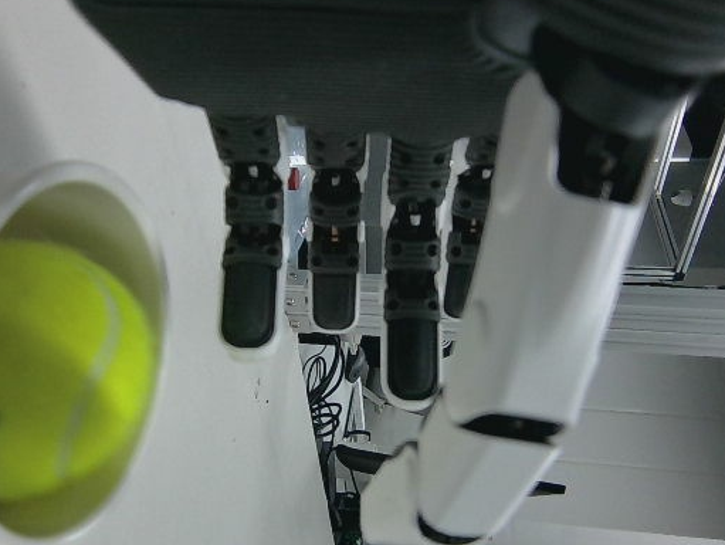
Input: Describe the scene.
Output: A robotic hand with dark, jointed fingers and a white thumb reaches into view above a white surface. To the left, a round pale container holds a bright tennis ball. Black cables, metal framing and a pale floor or wall are visible in the background.
Input: The surface at (x=388, y=263) or the surface at (x=24, y=354), which one's closer?
Output: the surface at (x=24, y=354)
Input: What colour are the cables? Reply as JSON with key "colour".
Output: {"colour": "black"}
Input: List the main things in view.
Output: Robot hand, tennis ball, round container, white surface, black cables, metal frame
